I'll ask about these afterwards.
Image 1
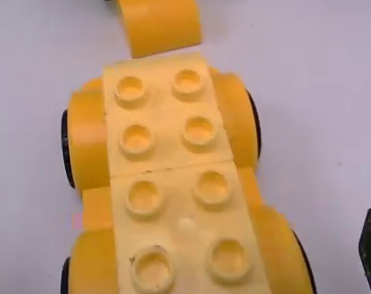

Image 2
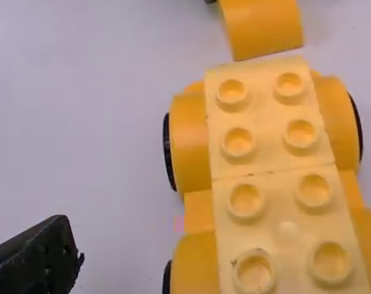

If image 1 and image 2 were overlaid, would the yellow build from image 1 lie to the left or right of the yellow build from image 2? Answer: left
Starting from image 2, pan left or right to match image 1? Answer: right
